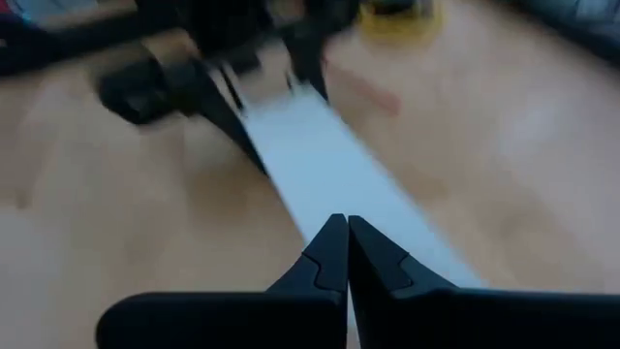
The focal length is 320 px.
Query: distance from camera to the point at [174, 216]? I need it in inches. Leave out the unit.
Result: 8.9
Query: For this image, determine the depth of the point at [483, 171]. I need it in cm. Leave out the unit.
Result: 20.8
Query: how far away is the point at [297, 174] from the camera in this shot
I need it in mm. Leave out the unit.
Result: 171
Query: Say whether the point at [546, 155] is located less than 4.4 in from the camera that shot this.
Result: no
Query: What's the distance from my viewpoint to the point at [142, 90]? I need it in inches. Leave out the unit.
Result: 7.5
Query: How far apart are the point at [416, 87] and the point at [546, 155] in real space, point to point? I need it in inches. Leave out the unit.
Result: 4.4
